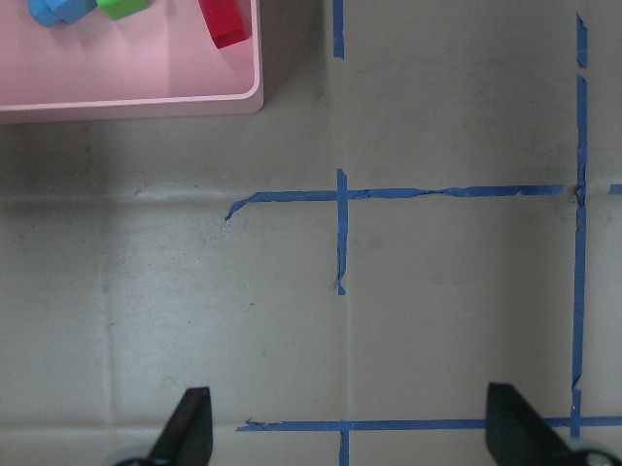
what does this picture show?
it's a view looking down past two dark gripper fingers at a greyish surface marked with blue tape lines, with part of a pink bin holding a few colourful blocks in the top left corner.
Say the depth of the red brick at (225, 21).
Approximately 16.3 inches.
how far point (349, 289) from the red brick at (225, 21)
Approximately 11.1 inches.
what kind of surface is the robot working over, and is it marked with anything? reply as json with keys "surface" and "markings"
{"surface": "flat greyish-beige tabletop or board", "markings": "strips of blue tape"}
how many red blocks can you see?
there's one red block.
